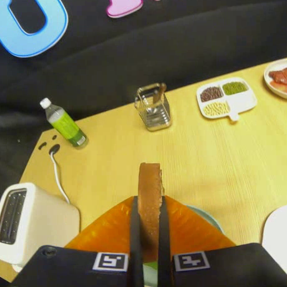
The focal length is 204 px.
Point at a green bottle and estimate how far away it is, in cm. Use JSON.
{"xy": [65, 124], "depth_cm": 57.4}
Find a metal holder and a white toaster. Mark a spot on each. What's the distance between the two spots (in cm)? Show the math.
Metal holder: at (153, 107), depth ~ 52.6 cm
White toaster: at (25, 223), depth ~ 24.7 cm
Gap in the image plane ~ 31.5 cm
Depth gap = 52.6 - 24.7 = 27.9 cm
Straight-line distance = sqrt(gap in the image plane**2 + depth gap**2) = sqrt(31.5**2 + 27.9**2) = 42.1 cm
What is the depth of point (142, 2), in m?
0.501
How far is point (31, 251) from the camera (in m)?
0.217
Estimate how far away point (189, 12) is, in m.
0.527
